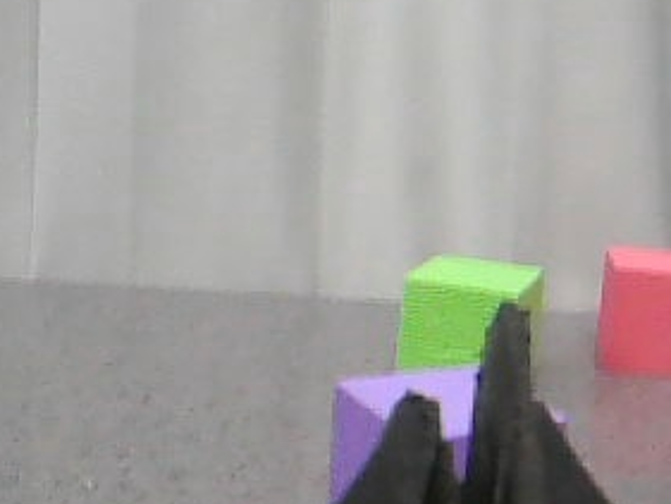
**how far pixel column 478, row 80 from pixel column 156, row 206
Measure in m.**
0.224 meters.

**How far away from the viewer does pixel column 655, row 419 sit? Measure in m.**
0.572 meters.

**Let me check the distance from pixel column 237, row 502 to pixel column 225, row 414. Measure in m.**
0.100 meters.

**Which would the camera see as farther away: pixel column 562, row 22 or pixel column 442, row 474?**
Pixel column 562, row 22.

**how much further is pixel column 156, row 206 than pixel column 225, row 414 from the cam
Measure in m.**
0.223 meters.

**Please tell me the depth of pixel column 478, row 80 as seen from the camera. Measure in m.**
0.753 meters.

